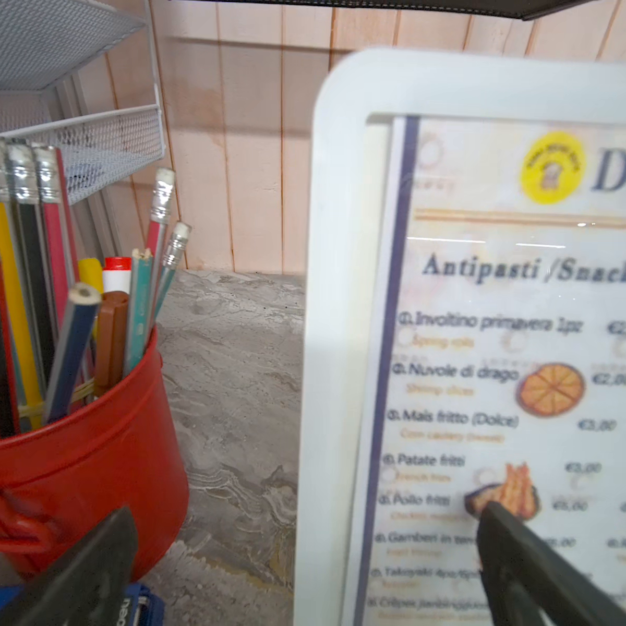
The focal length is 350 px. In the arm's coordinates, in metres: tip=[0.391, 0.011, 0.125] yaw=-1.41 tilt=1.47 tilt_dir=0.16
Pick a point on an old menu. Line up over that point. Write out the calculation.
Old menu: pixel (572, 380)
Going straight down, the gripper lands at: (305, 518)
Gap right in the picture ~ 0.064 m
Gap up in the picture ~ 0.012 m
Picture right, in the arm's axes = (cos(yaw), sin(yaw)) = (cos(-1.41), sin(-1.41)) = (0.160, -0.987)
Picture up, in the arm's axes = (-sin(yaw), cos(yaw)) = (0.987, 0.160)
Move = gap right * picture right + gap up * picture up = 0.064 * (0.160, -0.987) + 0.012 * (0.987, 0.160) = (0.022, -0.061) m
New position = tip + move = (0.391, 0.011) + (0.022, -0.061) = (0.413, -0.050) m
Distance to move = sqrt(0.022**2 + (-0.061)**2) = 0.065 m
Lined up to begin with (within 0.02 m)? 0.065 >= 0.02, so no
